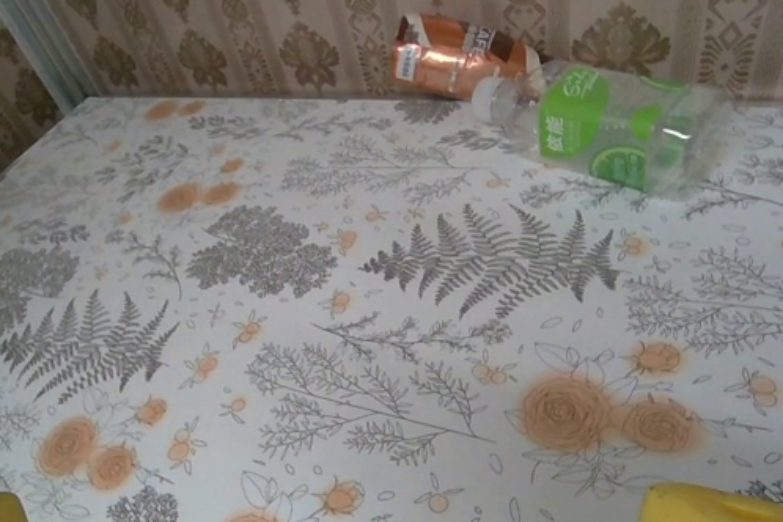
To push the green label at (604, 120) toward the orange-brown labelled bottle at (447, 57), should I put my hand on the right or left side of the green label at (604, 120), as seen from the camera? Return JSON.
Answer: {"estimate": "right"}
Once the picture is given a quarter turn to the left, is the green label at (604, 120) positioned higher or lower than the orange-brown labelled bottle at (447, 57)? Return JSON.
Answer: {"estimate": "higher"}
